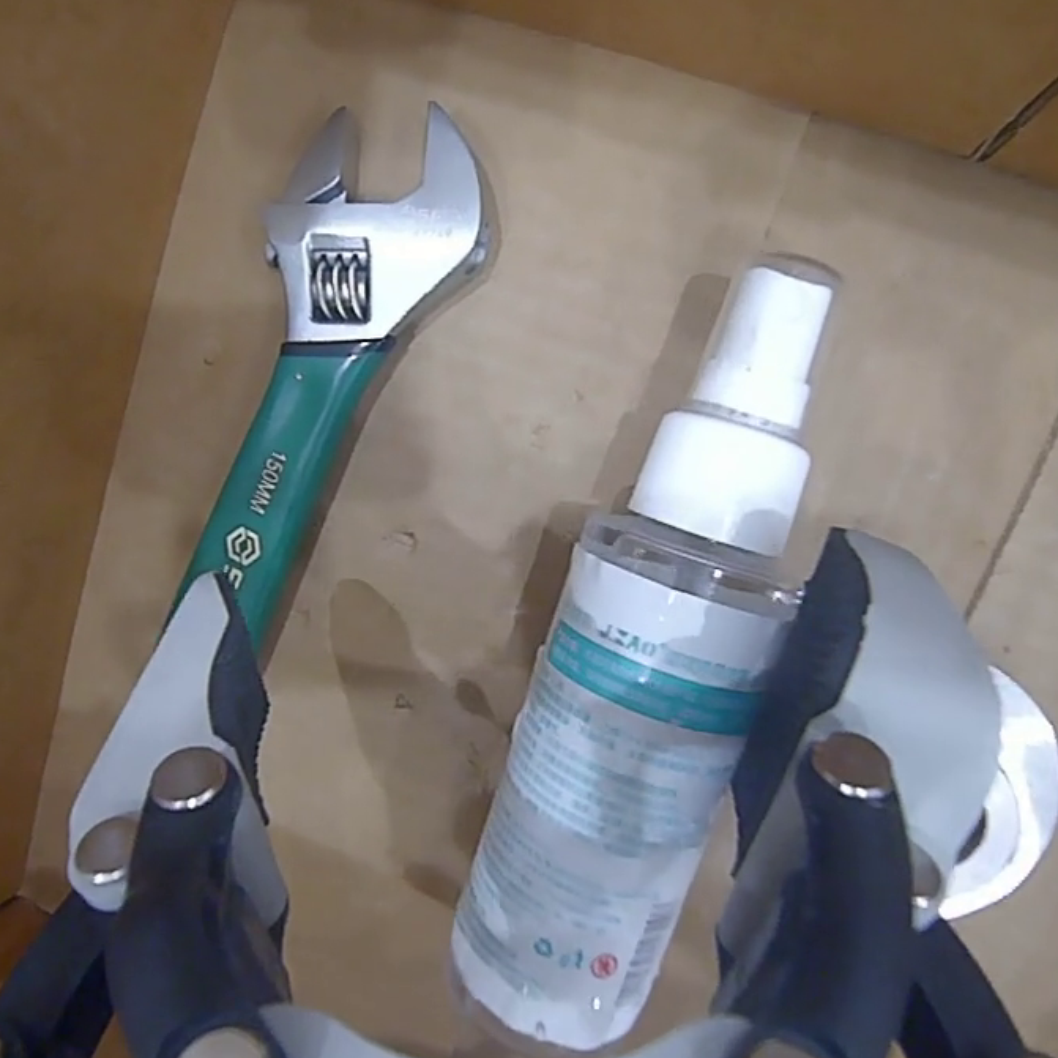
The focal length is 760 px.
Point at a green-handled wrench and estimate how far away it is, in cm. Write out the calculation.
Pixel: (300, 407)
Endpoints: (179, 591), (447, 117)
Size in pixels = sqrt((447 - 179)**2 + (591 - 117)**2) = 545 px
True size ~ 10.3 cm
Depth = focal length * true size / size in pixels = 760 * 10.3 / 545 = 14.4 cm
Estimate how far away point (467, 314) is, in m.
0.15
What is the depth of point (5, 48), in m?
0.10
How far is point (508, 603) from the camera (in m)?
0.15
